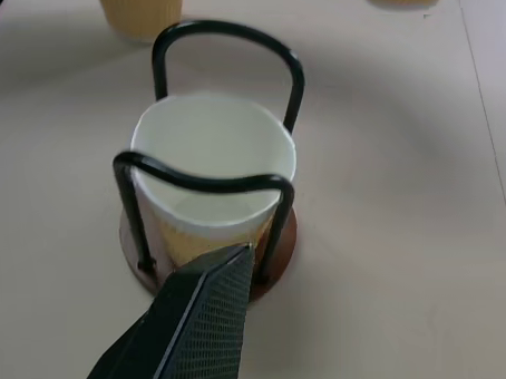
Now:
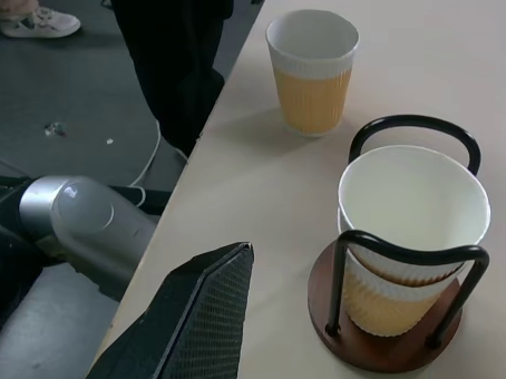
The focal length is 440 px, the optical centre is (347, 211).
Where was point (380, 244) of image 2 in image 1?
[165, 172]
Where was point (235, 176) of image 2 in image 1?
[38, 85]
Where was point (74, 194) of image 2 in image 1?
out of view
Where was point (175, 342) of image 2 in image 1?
on the gripper
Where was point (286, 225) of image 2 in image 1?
[104, 147]
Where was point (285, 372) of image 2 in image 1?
[95, 313]
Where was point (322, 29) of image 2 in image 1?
out of view
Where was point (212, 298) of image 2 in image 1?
on the gripper
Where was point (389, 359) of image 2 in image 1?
hidden
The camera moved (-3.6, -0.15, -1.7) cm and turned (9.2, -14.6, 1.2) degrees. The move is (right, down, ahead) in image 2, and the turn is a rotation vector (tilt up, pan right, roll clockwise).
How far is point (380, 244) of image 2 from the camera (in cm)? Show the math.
Match in image 1: (165, 172)
Lens distortion: small
With the camera's turn undone = (165, 172) rotated by (-9.2, 14.6, -1.2) degrees = (286, 246)
Parallax in x = 286 - 380 = -94 px
Pixels from centre = 286 - 347 = -61 px
Depth = (focal length · move right - pixels from centre · move ahead) / parallax = (440 · (-3.6) - (-61) · (-1.7)) / (-94) = (-1584 - 103.7) / (-94) = -1687.7 / (-94) = 18.0 cm
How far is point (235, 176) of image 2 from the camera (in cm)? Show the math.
Match in image 1: (38, 85)
Lens distortion: too large to triangulate
Depth ≈ 36.1 cm
